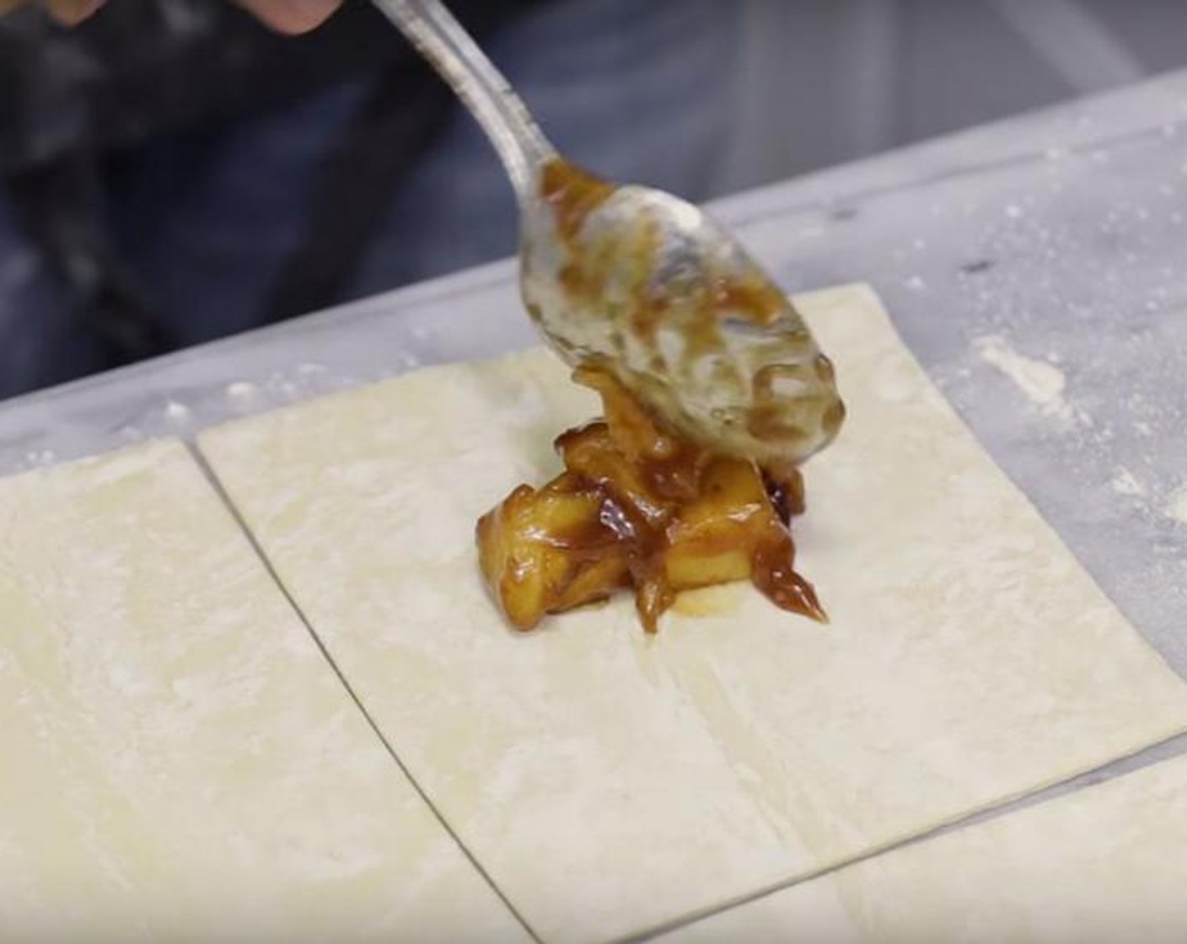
Query: How far is point (20,354) from where the picture was taken?
Options: 33 centimeters | 70 centimeters
Result: 70 centimeters
Query: Range to point (978,793)?
Options: 22 centimeters | 73 centimeters | 49 centimeters | 33 centimeters
Result: 49 centimeters
Query: Looking at this photo, what's the depth of the diced apple piece at (549,551)?
Options: 51 centimeters | 11 centimeters | 18 centimeters | 31 centimeters
Result: 51 centimeters
Query: Where along the depth axis is point (1079,400), counting from the camera?
Options: 57 centimeters | 122 centimeters
Result: 57 centimeters
Query: What depth would a depth sensor at the camera report for point (1117,708)?
Options: 199 centimeters | 100 centimeters | 50 centimeters
Result: 50 centimeters
Query: How long would a straight line from point (1117,708) to the diced apple piece at (549,551) be?
Options: 9 centimeters | 19 centimeters | 4 centimeters
Result: 9 centimeters
Query: Could you tell me how far apart point (1079,400) and point (978,793) really are?
Options: 21 centimeters | 94 centimeters | 45 centimeters | 10 centimeters
Result: 10 centimeters
